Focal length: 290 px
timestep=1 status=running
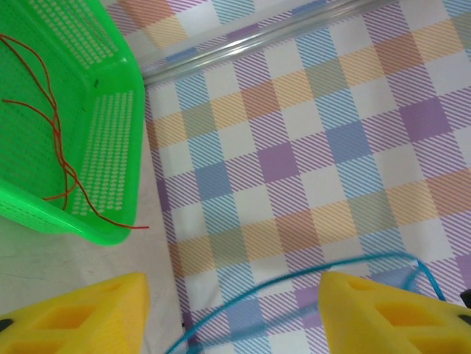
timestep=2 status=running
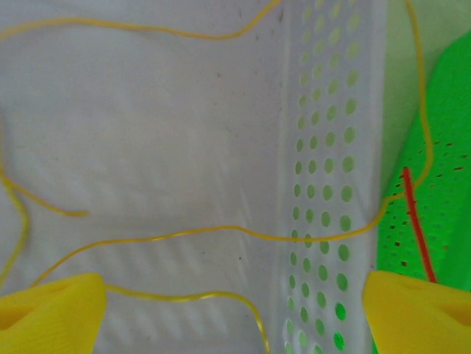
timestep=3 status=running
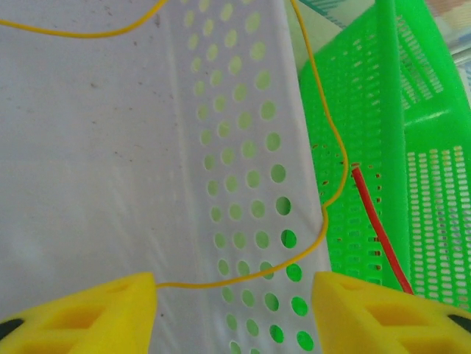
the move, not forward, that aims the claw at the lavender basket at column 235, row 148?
right by 0.2 centimeters; up by 2.1 centimeters
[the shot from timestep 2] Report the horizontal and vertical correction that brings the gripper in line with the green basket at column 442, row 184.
right by 11.4 centimeters; up by 0.1 centimeters
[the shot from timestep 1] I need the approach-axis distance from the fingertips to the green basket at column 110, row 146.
35.4 centimeters
